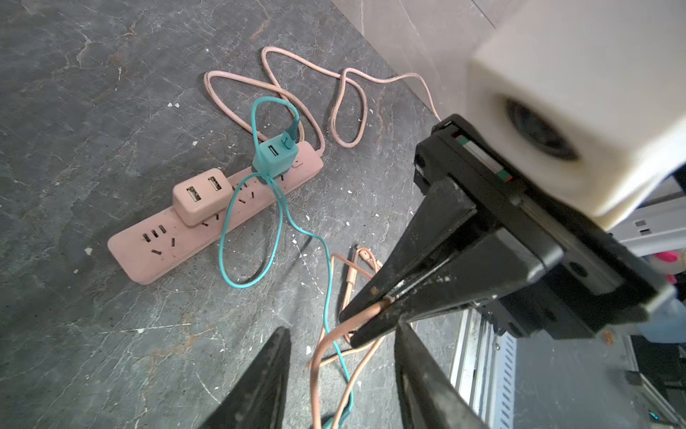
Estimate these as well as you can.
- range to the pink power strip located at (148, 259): 8 inches
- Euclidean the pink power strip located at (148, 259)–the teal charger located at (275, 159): 5 inches
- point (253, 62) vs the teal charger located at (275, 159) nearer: the teal charger located at (275, 159)
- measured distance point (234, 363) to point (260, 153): 7 inches
